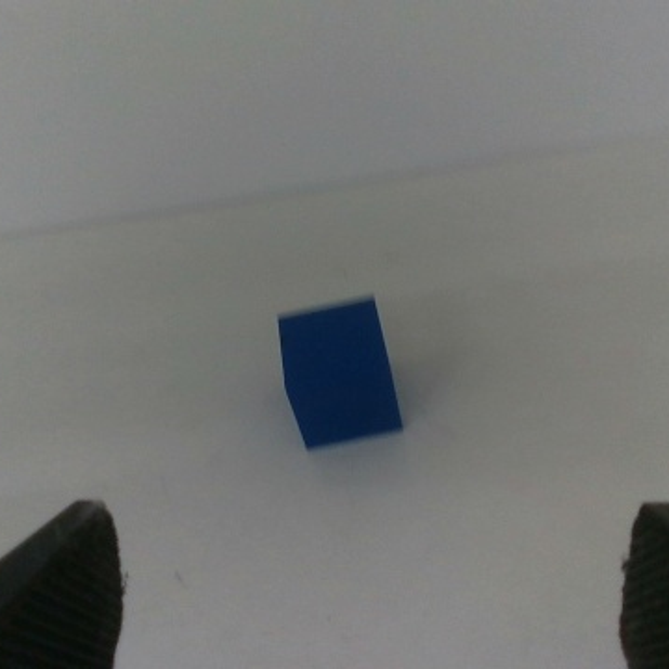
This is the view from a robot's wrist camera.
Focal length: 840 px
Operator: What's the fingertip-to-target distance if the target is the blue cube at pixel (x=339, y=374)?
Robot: around 26.4 centimeters
